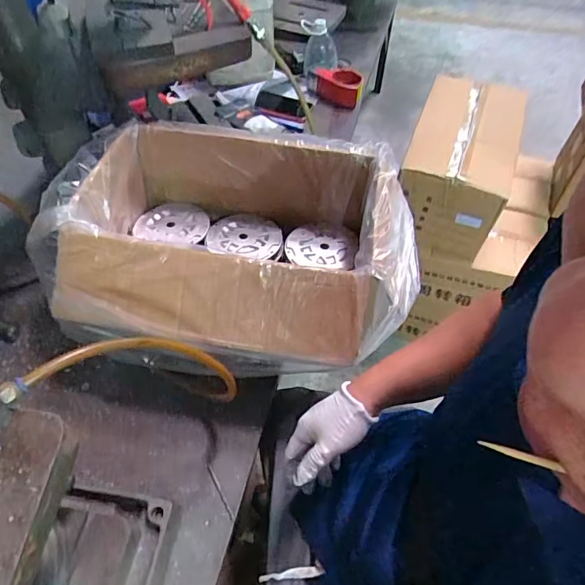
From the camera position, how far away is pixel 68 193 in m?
0.67

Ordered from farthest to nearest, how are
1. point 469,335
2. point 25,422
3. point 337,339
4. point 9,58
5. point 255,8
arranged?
point 255,8
point 9,58
point 337,339
point 469,335
point 25,422

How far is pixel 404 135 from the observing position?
7.214 feet

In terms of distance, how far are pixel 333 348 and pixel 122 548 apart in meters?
0.35

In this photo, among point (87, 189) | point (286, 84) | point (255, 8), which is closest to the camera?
point (87, 189)

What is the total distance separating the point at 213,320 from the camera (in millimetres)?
622

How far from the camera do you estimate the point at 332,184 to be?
79.8 centimetres

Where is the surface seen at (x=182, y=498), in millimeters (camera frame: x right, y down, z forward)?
(-153, 287, 649)

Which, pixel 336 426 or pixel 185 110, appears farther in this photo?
pixel 185 110

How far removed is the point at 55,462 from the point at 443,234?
1.00 metres

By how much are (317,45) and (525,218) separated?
29.31 inches

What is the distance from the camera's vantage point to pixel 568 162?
3.927 feet

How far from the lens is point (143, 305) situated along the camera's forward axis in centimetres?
63.4

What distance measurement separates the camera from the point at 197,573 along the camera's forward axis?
60.1 centimetres

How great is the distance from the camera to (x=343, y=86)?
112.5cm

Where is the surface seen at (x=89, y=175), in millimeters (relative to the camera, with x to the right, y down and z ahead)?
(-312, -180, 715)

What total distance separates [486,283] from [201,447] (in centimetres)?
85.7

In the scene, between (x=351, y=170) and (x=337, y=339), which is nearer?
(x=337, y=339)

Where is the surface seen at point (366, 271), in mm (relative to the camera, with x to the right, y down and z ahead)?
(94, -26, 590)

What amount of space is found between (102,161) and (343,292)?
1.433 feet

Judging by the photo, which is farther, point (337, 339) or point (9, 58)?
point (9, 58)

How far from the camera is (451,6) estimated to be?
8.040ft

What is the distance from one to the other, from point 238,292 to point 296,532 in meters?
0.33
